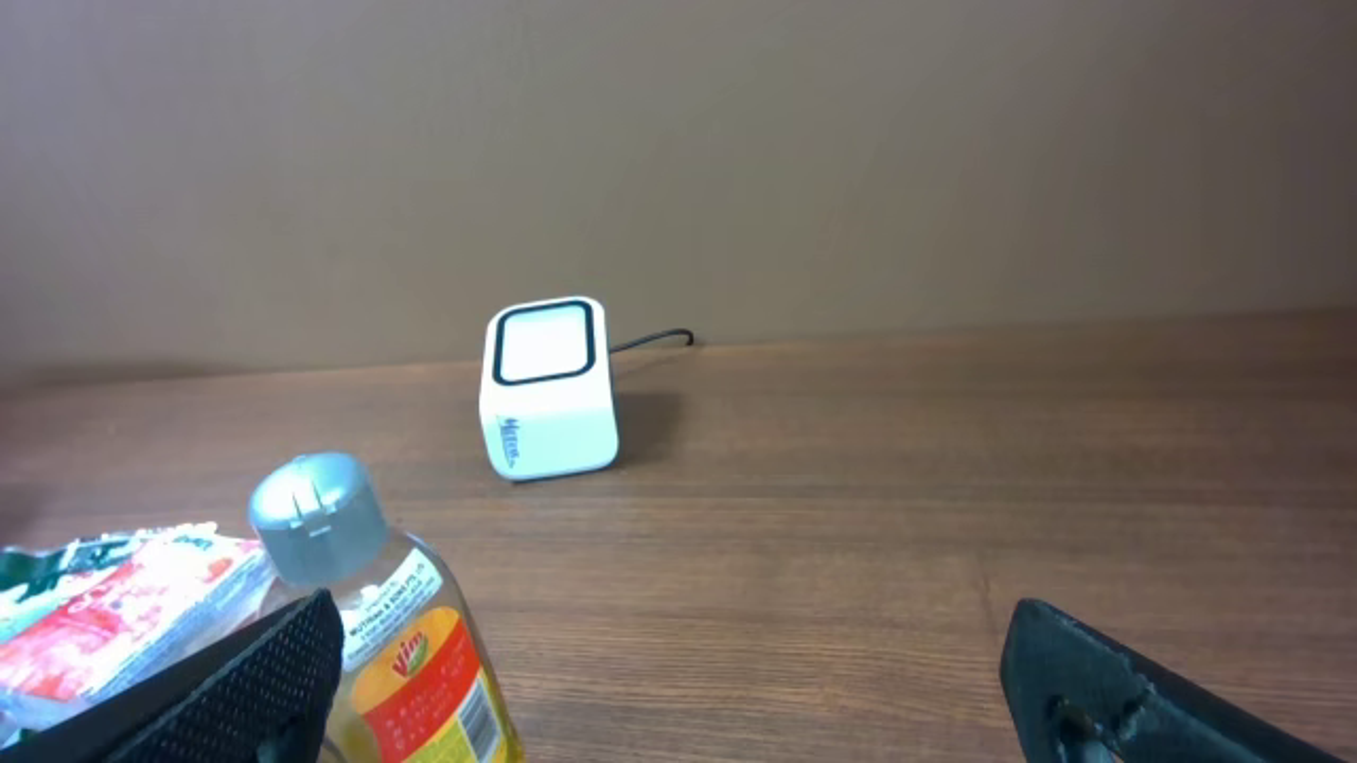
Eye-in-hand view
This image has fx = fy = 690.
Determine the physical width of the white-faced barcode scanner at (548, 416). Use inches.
3.5
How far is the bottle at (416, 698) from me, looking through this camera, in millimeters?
200
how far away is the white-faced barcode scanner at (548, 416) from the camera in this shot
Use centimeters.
45.3
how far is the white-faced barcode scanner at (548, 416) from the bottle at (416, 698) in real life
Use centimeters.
26.3
